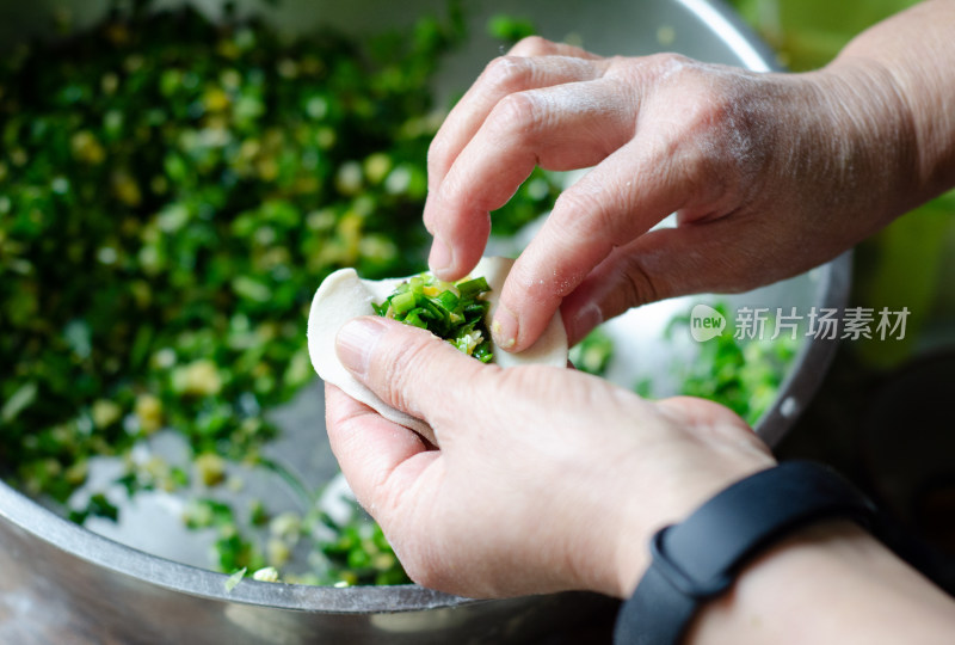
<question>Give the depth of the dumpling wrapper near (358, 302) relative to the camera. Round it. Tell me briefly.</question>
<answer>13 inches, roughly.</answer>
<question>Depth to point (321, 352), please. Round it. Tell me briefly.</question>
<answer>Roughly 13 inches from the viewpoint.</answer>
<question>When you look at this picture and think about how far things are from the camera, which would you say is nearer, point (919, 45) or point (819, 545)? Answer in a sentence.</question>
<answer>Pretty sure it's point (819, 545).</answer>
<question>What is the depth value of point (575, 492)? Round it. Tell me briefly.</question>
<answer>About 10 inches.</answer>
